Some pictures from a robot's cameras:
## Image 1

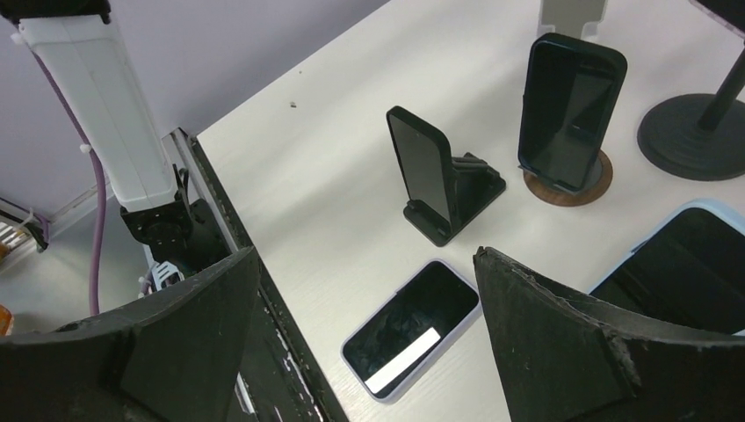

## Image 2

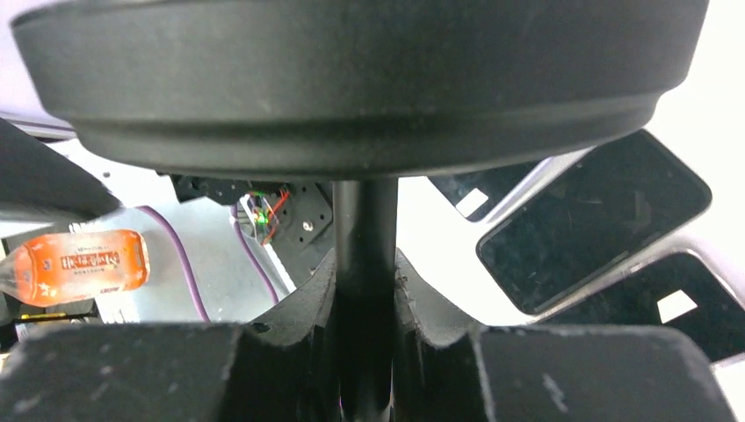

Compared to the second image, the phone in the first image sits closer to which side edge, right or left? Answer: left
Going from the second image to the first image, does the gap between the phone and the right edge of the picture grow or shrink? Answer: grow
